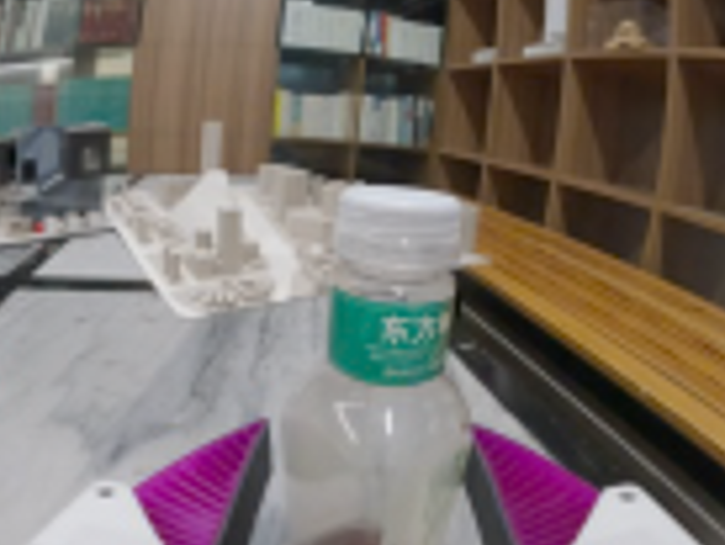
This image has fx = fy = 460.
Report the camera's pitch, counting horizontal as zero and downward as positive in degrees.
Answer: 19
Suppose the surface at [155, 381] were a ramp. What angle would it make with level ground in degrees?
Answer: 0
